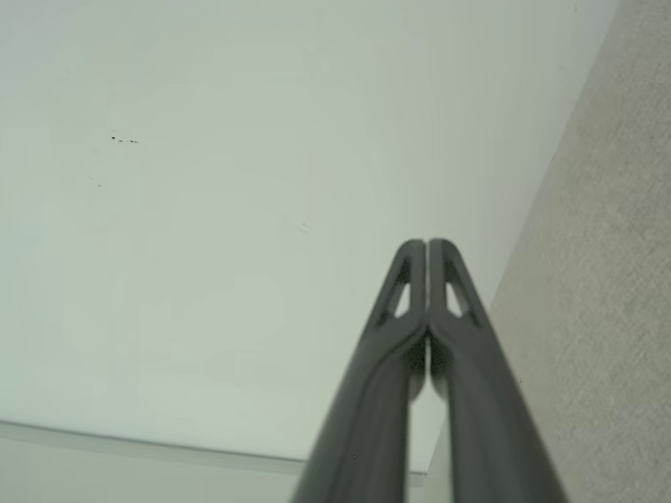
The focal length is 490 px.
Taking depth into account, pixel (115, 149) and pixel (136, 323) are 282 mm apart.
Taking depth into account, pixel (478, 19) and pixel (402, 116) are 148 mm apart.
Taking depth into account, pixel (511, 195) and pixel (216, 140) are 405 mm apart.
